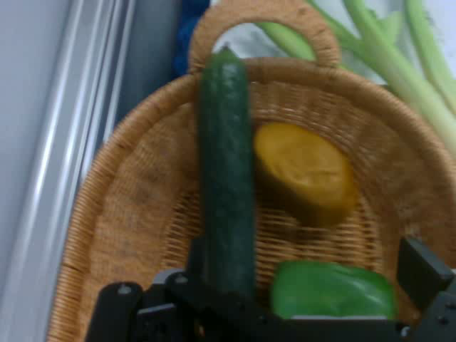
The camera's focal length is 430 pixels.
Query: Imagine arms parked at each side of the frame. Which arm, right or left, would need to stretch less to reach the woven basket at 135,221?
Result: left
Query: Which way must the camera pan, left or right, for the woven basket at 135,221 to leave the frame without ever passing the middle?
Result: right
